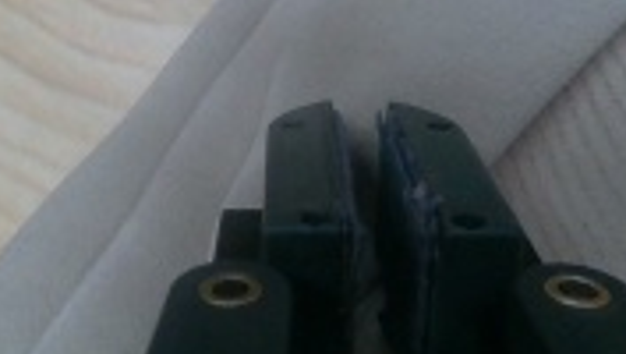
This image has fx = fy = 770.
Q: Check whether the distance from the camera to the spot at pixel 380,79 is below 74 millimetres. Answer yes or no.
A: no
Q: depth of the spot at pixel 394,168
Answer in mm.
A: 90 millimetres
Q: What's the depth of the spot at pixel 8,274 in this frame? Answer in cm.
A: 11.2 centimetres
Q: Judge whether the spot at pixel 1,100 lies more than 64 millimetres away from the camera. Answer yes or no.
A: yes
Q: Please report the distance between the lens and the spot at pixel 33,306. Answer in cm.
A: 10.0 centimetres
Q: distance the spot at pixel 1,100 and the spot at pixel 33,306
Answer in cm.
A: 5.3 centimetres
